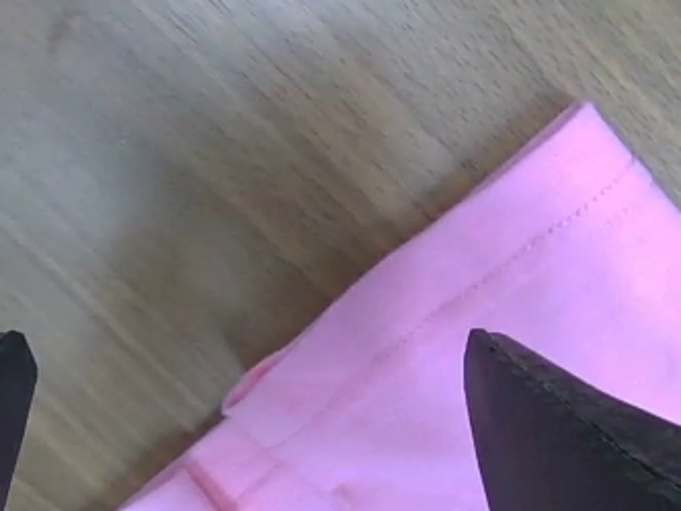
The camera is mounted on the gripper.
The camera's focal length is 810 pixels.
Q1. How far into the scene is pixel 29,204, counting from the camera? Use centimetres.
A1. Around 17.8cm.

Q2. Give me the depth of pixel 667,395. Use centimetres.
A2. Around 19.5cm.

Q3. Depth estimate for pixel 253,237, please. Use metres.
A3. Around 0.182m.

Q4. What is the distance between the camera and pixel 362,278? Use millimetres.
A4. Around 186mm.

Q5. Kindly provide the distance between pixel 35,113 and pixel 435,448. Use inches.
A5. Around 4.8in.

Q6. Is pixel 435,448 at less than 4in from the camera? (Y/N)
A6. N.

